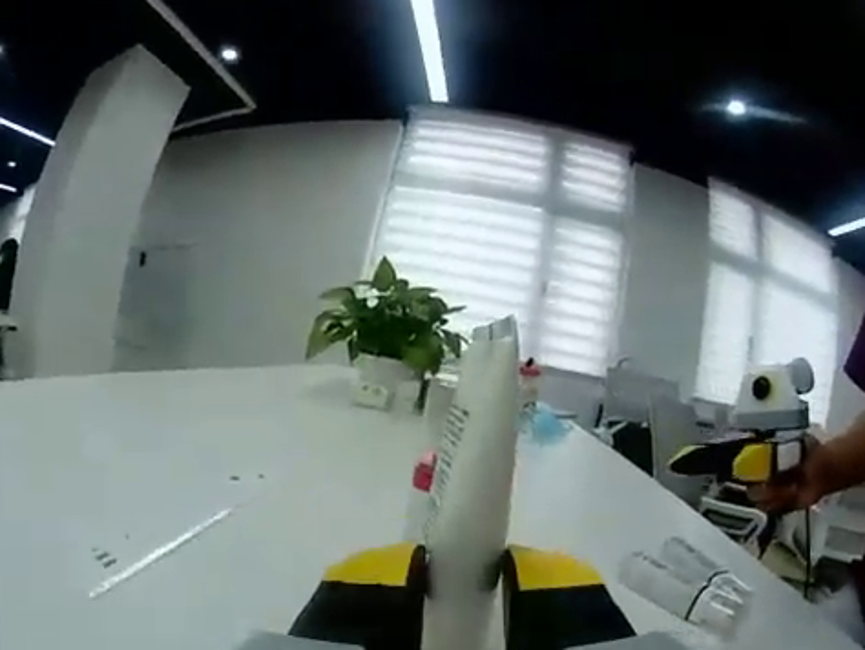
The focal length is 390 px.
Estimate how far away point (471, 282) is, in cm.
243.9
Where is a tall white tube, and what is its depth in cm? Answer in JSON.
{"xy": [466, 534], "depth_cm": 9.9}
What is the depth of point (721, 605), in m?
0.195
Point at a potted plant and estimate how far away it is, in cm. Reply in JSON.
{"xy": [389, 320], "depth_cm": 94.5}
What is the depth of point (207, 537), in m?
0.234
